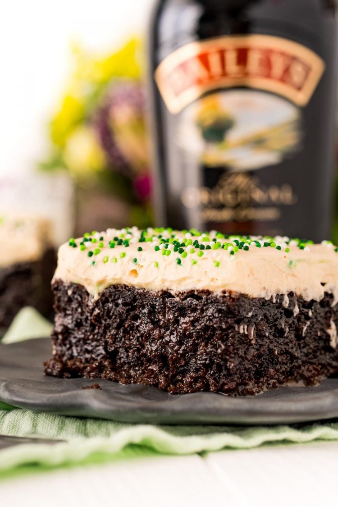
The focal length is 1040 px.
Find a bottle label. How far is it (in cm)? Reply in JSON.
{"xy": [237, 126], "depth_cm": 51.1}
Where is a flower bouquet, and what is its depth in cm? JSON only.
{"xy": [105, 139], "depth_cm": 61.3}
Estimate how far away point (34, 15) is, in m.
0.693
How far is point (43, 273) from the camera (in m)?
0.544
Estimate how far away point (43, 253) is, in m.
0.544
